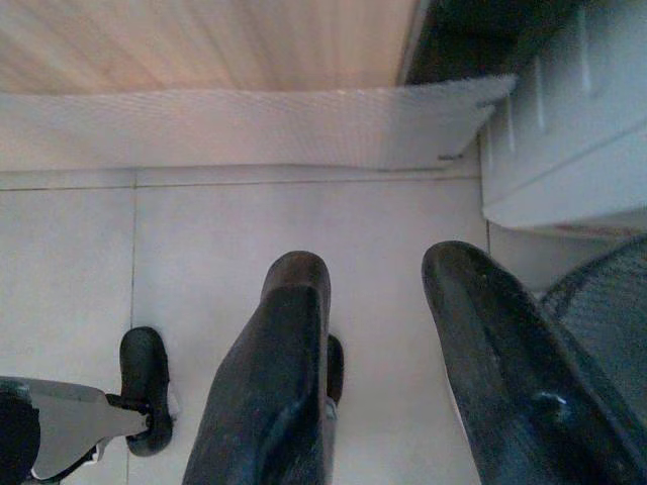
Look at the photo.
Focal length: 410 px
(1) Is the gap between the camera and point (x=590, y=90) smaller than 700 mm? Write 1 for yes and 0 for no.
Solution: 1
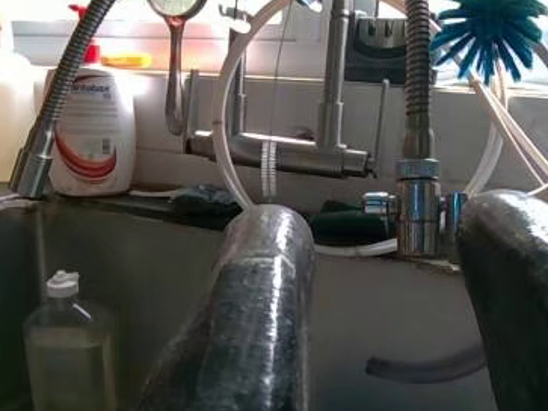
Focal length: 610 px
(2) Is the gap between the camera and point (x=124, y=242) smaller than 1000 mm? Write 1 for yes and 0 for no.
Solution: 1
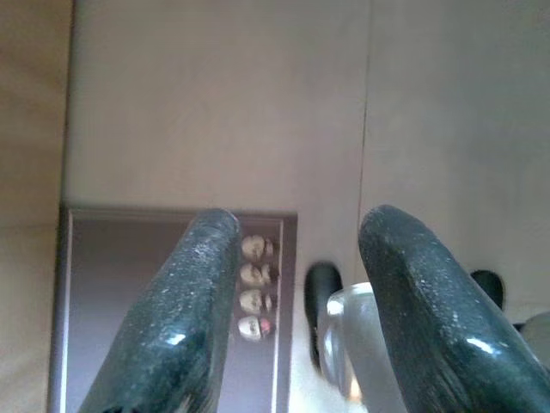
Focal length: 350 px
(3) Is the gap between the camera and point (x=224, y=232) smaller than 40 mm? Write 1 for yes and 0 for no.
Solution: 0
